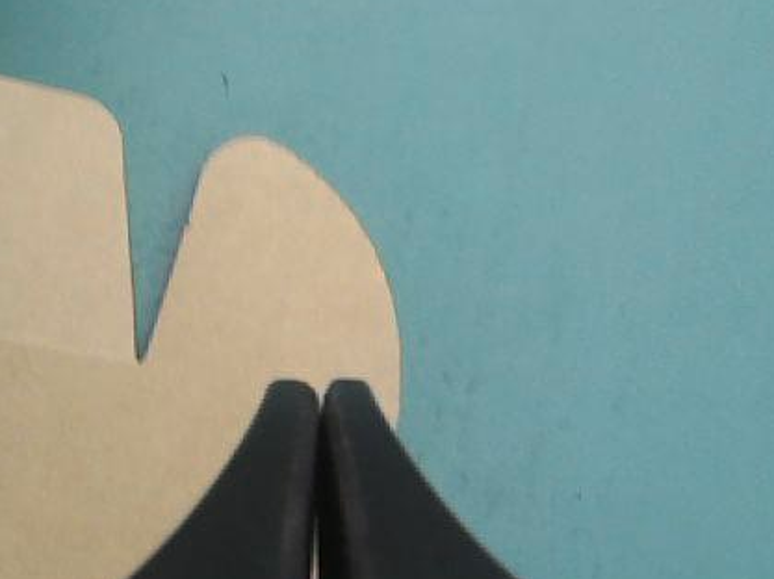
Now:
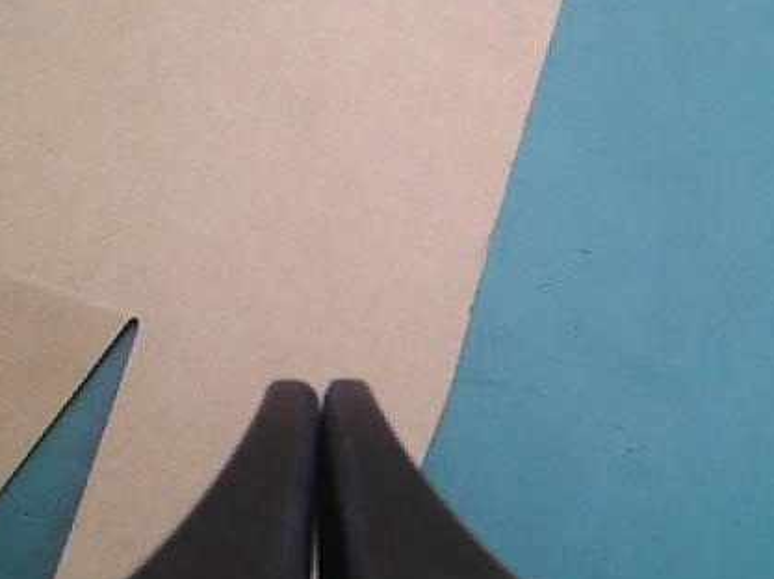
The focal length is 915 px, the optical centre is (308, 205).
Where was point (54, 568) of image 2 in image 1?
out of view
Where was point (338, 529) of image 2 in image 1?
on the gripper
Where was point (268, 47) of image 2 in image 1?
out of view
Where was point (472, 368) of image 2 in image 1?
out of view
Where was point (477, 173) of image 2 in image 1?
out of view
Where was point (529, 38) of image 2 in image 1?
out of view
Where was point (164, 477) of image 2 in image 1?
out of view
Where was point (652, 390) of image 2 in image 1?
out of view
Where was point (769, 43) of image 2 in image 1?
out of view
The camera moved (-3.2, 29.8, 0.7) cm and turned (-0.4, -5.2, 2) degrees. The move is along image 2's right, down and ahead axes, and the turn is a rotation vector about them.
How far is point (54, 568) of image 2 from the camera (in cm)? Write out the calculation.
Match in image 1: out of view, so can't triangulate
Estimated depth: about 26.9 cm
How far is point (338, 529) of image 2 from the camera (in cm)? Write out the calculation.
Match in image 1: it moves with the camera, so can't triangulate
Estimated depth: about 9.0 cm
